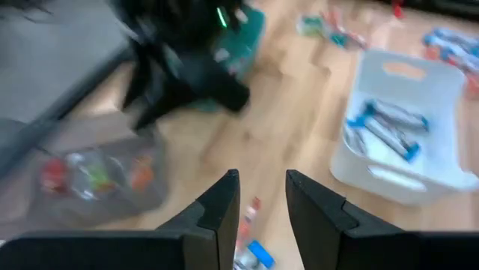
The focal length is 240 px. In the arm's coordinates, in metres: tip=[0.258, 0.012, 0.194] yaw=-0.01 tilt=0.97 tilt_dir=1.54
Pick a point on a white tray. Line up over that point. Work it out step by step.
White tray: at (419, 180)
Spot straight below the gripper: (245, 256)
Gap right in the image ≈ 0.176 m
Gap up in the image ≈ 0.060 m
Image right, in the arm's axes = (cos(yaw), sin(yaw)) = (cos(-0.01), sin(-0.01)) = (1.000, -0.010)
Image up, in the arm's axes = (-sin(yaw), cos(yaw)) = (0.010, 1.000)
Move = gap right × image right + gap up × image up = 0.176 × (1.000, -0.010) + 0.060 × (0.010, 1.000) = (0.177, 0.058) m
Goal = tip + move = (0.258, 0.012) + (0.177, 0.058) = (0.435, 0.070) m
Distance to move = √(0.177² + 0.058²) = 0.186 m
Already lined up (within 0.02 m)? 0.186 ≥ 0.02, so no
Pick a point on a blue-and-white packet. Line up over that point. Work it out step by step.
Blue-and-white packet: at (254, 251)
Spot straight below the gripper: (245, 256)
Gap right in the image ≈ 0.010 m
Gap up in the image ≈ 0.005 m
Image right, in the arm's axes = (cos(yaw), sin(yaw)) = (cos(-0.01), sin(-0.01)) = (1.000, -0.010)
Image up, in the arm's axes = (-sin(yaw), cos(yaw)) = (0.010, 1.000)
Move = gap right × image right + gap up × image up = 0.010 × (1.000, -0.010) + 0.005 × (0.010, 1.000) = (0.010, 0.005) m
Goal = tip + move = (0.258, 0.012) + (0.010, 0.005) = (0.268, 0.017) m
Distance to move = √(0.010² + 0.005²) = 0.011 m
Already lined up (within 0.02 m)? 0.011 < 0.02, so yes
